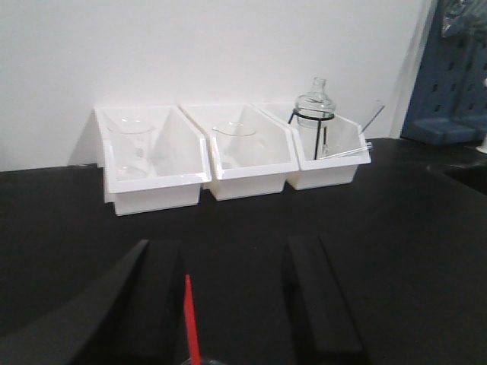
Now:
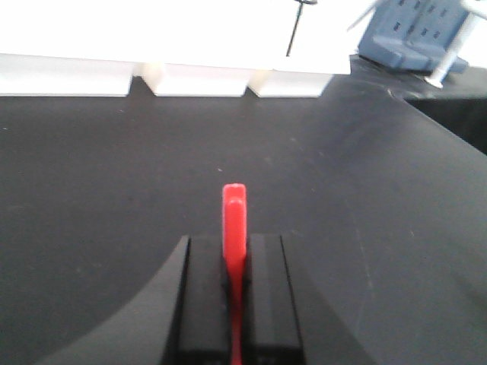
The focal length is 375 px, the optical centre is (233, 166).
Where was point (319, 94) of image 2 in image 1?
[351, 180]
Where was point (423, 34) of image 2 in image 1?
[470, 108]
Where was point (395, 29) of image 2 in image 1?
[436, 110]
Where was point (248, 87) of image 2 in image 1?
[287, 184]
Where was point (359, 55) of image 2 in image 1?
[404, 138]
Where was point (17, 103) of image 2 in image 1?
[133, 217]
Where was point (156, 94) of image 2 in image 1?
[217, 200]
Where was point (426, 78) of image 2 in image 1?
[477, 148]
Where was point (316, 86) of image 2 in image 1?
[346, 175]
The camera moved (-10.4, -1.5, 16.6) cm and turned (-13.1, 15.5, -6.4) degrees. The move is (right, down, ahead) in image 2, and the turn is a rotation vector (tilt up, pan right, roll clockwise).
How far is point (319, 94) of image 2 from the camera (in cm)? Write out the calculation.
In image 1: (351, 180)
Lens distortion: small
Corrected for the turn = (351, 180) rotated by (13.1, -15.5, 6.4) degrees = (249, 102)
Parallax in x = 249 - 319 = -70 px
Pixels from centre = 249 - 233 = 16 px
Depth = (focal length * move right - pixels from centre * move ahead) / parallax = (375 * (-10.4) - 16 * 16.6) / (-70) = (-3900 - 265.6) / (-70) = -4165.6 / (-70) = 59.5 cm
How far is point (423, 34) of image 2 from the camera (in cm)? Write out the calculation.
In image 1: (470, 108)
Lens distortion: small
Corrected for the turn = (470, 108) rotated by (13.1, -15.5, 6.4) degrees = (363, 49)
Parallax in x = 363 - 423 = -60 px
Pixels from centre = 363 - 233 = 130 px
Depth = (focal length * move right - pixels from centre * move ahead) / parallax = (375 * (-10.4) - 130 * 16.6) / (-60) = (-3900 - 2158) / (-60) = -6058 / (-60) = 101.0 cm
